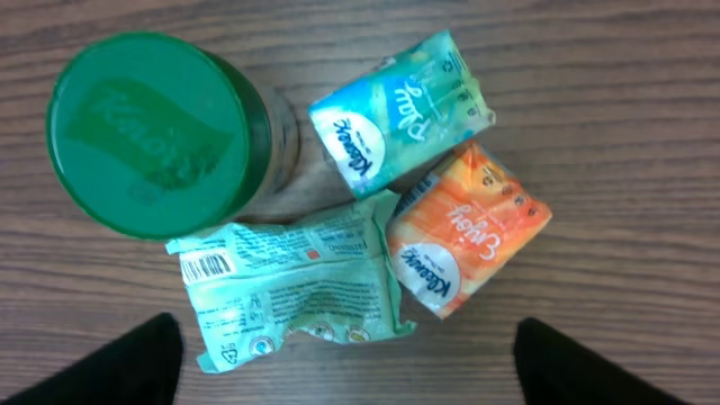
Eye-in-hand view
**If you're looking at the jar near [173, 142] in the image and want to look at the orange packet near [468, 219] next, which way do you shift your gaze, right or left?**
right

**The jar near [173, 142] would linger in the frame longest under a pan in which direction, right or left?**
left

